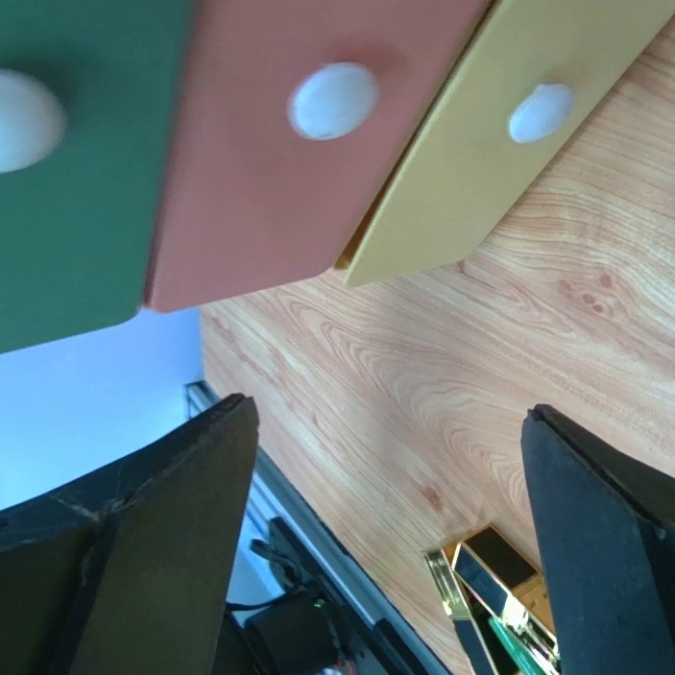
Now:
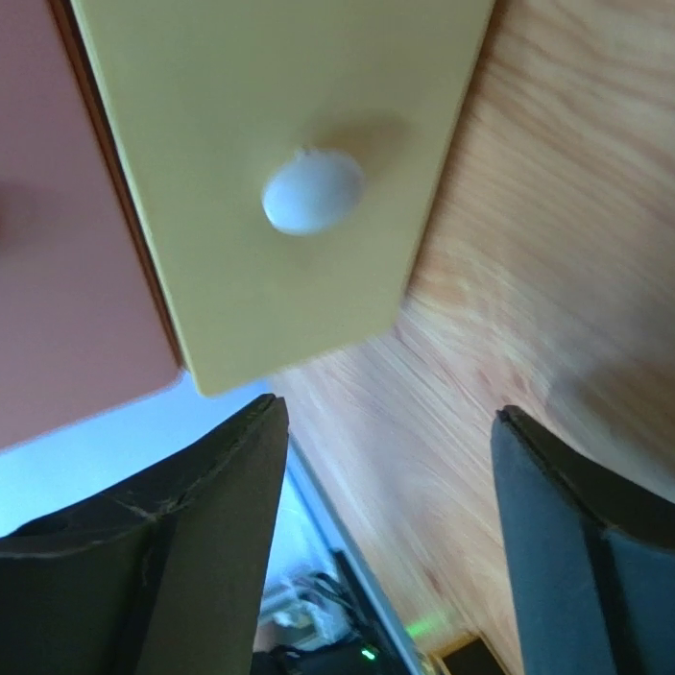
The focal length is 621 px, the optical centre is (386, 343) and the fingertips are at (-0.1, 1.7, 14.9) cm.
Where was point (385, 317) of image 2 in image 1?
[451, 259]
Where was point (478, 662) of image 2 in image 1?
[486, 548]
